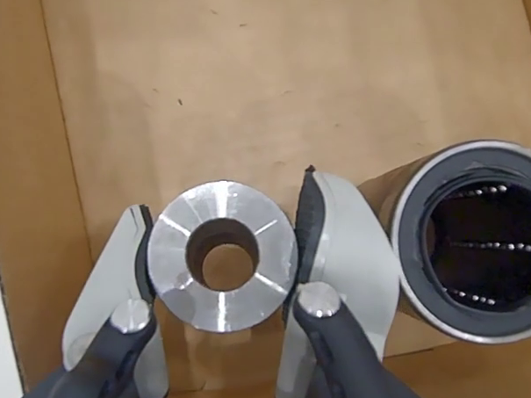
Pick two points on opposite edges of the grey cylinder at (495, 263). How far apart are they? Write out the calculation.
Real size ~ 5.2 cm
Edges: (454, 145), (521, 338)
Apparent size = sqrt((521 - 454)**2 + (338 - 145)**2) = 204 px
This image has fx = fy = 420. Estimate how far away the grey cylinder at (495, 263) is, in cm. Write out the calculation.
Distance from the camera = focal length * real size / apparent size = 420 * 5.2 / 204 = 10.7 cm
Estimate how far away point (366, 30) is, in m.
0.175
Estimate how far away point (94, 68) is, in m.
0.179
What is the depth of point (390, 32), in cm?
17.5
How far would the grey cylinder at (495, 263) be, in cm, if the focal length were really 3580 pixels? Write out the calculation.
Distance from the camera = focal length * real size / apparent size = 3580 * 5.2 / 204 = 91.3 cm
